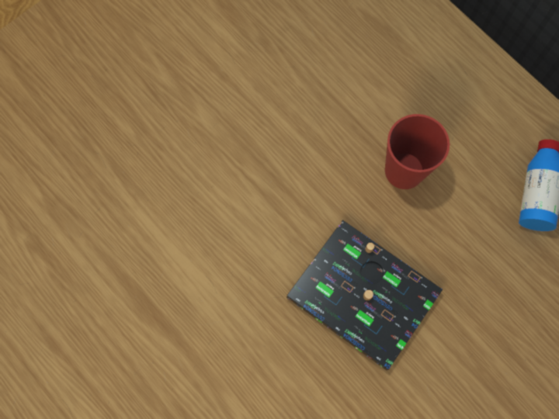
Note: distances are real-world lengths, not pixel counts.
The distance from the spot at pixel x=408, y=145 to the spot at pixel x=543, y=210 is 20 centimetres.
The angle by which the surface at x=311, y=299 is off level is 0 deg.
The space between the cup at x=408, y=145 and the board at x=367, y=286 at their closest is 9 centimetres.
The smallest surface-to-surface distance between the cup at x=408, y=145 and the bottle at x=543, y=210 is 13 centimetres.
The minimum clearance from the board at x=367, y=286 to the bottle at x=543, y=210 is 14 centimetres.
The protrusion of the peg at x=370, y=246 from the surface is 2 centimetres.
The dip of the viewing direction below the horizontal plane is 74 deg.
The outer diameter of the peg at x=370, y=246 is 1 centimetre.
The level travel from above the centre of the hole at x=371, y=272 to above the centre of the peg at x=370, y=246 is 3 centimetres.
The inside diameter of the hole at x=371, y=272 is 3 centimetres.
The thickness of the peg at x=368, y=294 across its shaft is 1 centimetre.
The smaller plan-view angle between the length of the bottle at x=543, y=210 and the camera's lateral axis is 76 deg.
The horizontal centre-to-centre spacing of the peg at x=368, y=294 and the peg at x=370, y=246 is 6 centimetres.
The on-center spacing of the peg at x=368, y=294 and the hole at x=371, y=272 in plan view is 3 centimetres.
